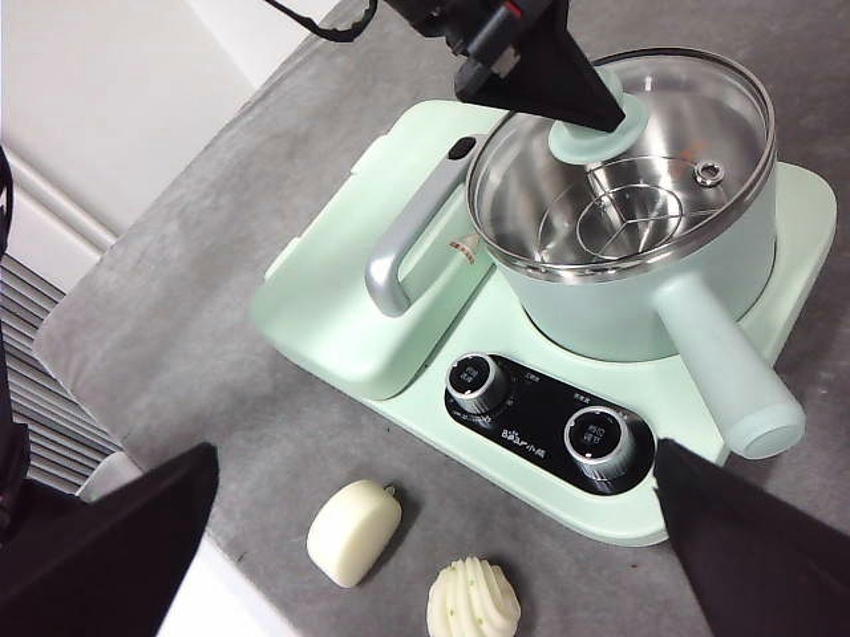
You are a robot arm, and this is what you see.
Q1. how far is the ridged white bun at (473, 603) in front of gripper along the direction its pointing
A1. 148 millimetres

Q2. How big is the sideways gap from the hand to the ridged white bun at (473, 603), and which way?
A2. right by 20 millimetres

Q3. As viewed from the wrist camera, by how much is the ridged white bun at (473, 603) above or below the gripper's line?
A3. down by 196 millimetres

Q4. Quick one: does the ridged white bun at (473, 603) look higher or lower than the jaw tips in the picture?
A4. lower

